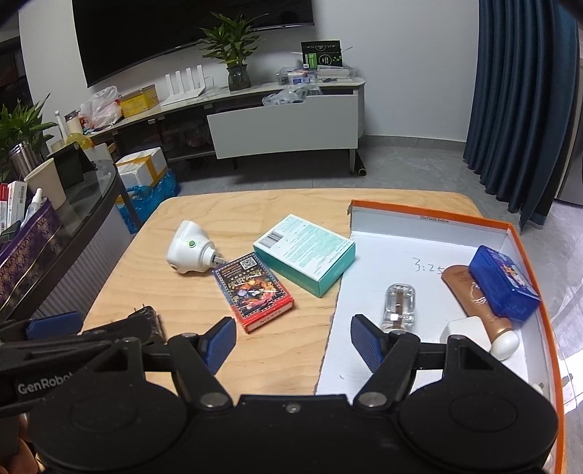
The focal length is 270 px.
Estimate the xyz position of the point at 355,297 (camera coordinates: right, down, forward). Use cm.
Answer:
(6.7, 4.6, 28.9)

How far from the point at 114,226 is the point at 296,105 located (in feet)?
2.570

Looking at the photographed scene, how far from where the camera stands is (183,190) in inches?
51.89

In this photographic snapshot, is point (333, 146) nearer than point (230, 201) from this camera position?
No

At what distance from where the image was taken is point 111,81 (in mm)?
1133

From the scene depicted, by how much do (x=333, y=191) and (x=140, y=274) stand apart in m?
0.336

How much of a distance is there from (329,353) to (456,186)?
1.287 metres

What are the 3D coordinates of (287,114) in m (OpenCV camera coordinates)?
(-0.028, -0.560, 0.972)

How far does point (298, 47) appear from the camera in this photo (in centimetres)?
110.2

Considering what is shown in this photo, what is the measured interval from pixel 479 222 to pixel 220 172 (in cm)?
134.9

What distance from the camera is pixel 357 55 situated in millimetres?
1117

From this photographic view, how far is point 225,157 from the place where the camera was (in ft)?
3.604

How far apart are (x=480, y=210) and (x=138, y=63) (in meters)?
1.946

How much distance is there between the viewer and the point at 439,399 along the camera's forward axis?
0.166ft

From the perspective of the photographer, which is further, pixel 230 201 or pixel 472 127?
pixel 472 127

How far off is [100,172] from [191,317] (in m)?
0.544

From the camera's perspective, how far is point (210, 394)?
0.191 ft

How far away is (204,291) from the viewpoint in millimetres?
315

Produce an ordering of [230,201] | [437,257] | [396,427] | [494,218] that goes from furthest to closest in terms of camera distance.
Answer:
1. [494,218]
2. [230,201]
3. [437,257]
4. [396,427]

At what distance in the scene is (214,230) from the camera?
40.2 centimetres

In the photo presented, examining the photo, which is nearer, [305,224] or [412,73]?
[305,224]

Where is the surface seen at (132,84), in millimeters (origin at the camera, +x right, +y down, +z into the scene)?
(-977, -1031, 1170)

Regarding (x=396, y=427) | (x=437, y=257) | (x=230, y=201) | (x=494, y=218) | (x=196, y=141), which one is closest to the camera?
(x=396, y=427)
